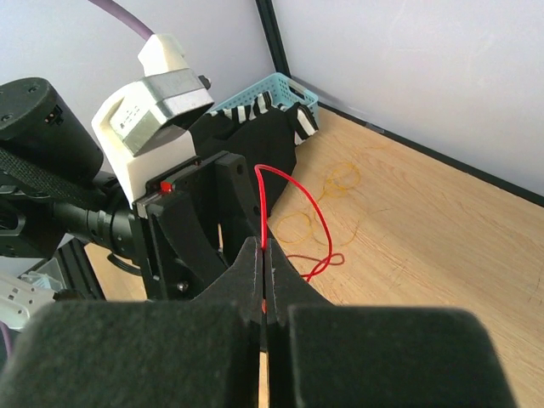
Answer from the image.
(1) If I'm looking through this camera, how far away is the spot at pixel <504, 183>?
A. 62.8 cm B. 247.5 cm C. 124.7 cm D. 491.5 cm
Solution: A.
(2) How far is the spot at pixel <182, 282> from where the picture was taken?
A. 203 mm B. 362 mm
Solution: A.
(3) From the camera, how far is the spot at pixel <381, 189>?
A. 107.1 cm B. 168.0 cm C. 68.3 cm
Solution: C.
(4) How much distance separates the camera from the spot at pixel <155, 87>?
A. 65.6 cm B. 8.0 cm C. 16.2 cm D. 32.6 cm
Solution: C.
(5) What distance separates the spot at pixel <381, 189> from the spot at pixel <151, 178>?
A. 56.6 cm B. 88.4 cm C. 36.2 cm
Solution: A.
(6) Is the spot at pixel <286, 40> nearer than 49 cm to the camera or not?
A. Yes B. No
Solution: B.
